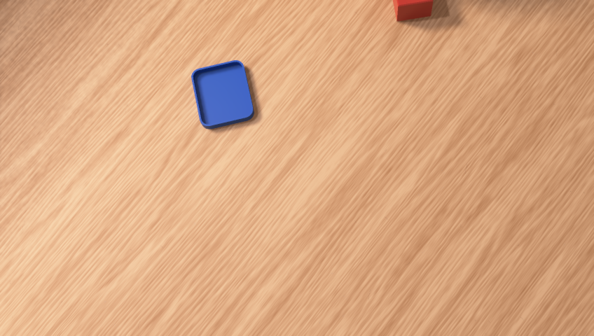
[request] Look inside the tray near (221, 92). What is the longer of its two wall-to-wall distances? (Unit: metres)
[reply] About 0.06 meters.
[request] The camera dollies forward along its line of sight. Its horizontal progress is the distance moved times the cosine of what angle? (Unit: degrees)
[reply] About 73°.
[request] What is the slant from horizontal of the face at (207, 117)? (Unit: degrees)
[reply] About 0°.
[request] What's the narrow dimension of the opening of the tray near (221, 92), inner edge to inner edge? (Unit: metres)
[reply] About 0.05 meters.
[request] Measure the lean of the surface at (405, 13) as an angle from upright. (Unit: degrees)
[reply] About 0°.
